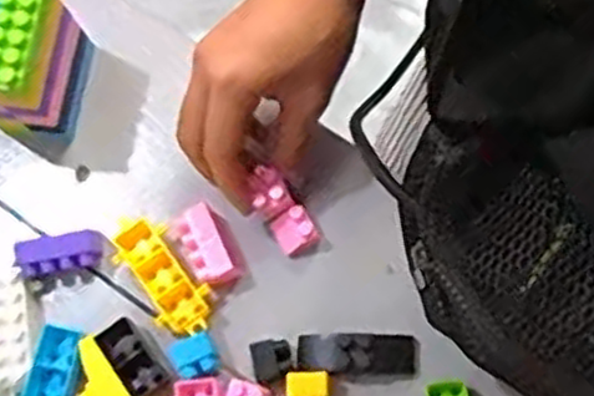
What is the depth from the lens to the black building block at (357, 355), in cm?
44.0
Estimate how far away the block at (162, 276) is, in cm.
44.9
